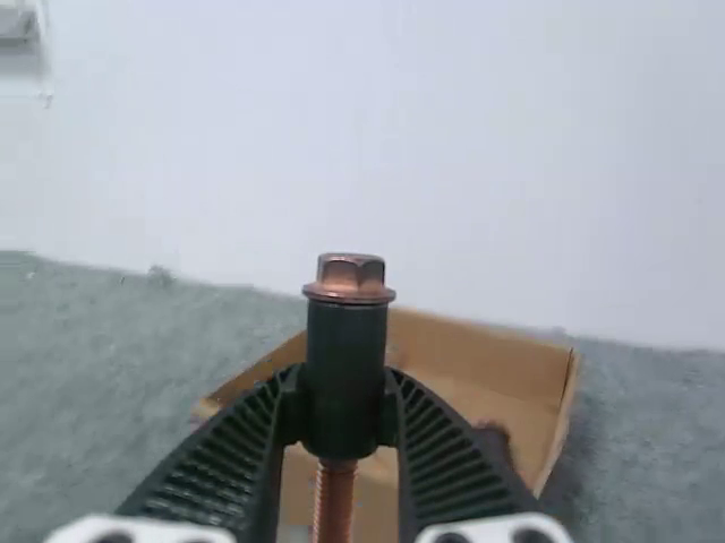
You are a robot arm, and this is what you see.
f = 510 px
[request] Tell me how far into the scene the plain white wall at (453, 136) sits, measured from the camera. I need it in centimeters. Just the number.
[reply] 44.3
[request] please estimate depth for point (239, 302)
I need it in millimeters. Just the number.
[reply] 538
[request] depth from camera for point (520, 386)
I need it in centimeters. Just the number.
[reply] 34.3
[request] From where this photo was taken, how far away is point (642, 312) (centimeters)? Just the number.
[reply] 43.5
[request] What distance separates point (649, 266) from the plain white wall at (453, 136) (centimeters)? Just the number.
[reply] 19.5
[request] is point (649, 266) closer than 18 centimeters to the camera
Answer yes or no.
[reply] no
